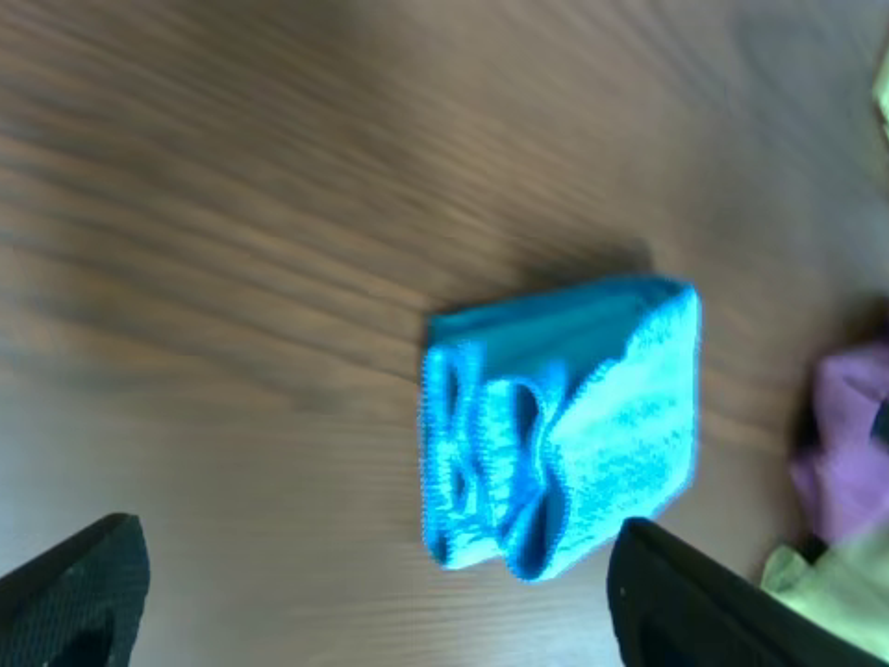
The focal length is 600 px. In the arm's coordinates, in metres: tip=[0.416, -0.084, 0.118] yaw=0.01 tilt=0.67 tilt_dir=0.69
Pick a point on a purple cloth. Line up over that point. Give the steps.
Purple cloth: at (856, 475)
Where the gripper would land: (173, 415)
Error right in the picture ≈ 0.417 m
Error up in the picture ≈ -0.069 m
Picture right, in the arm's axes = (cos(yaw), sin(yaw)) = (cos(0.01), sin(0.01)) = (1.000, 0.010)
Picture up, in the arm's axes = (-sin(yaw), cos(yaw)) = (-0.010, 1.000)
Move = error right × picture right + error up × picture up = 0.417 × (1.000, 0.010) + (-0.069) × (-0.010, 1.000) = (0.418, -0.065) m
Target = tip + move = (0.416, -0.084) + (0.418, -0.065) = (0.834, -0.149) m
Length of the move = √(0.418² + (-0.065)²) = 0.423 m
Already lined up (within 0.02 m)? 0.423 ≥ 0.02, so no
